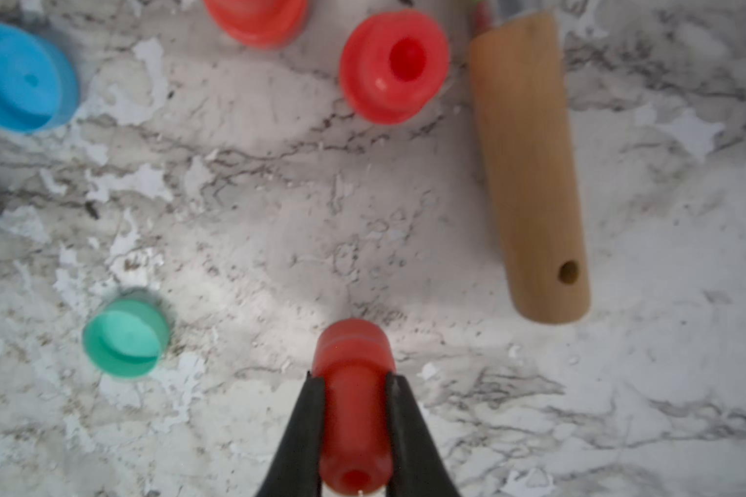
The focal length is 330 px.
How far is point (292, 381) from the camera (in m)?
0.131
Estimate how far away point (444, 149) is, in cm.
10.8
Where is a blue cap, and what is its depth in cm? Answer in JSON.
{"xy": [16, 72], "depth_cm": 9.4}
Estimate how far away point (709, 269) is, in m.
0.126
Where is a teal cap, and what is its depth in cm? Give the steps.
Pixel: (127, 334)
Edge pixels: (96, 366), (159, 312)
Apparent size = √((159 - 96)² + (366 - 312)²) = 83 px
Real size ≈ 2.9 cm
Depth = focal length · real size / apparent size = 330 · 2.9 / 83 = 11.5 cm
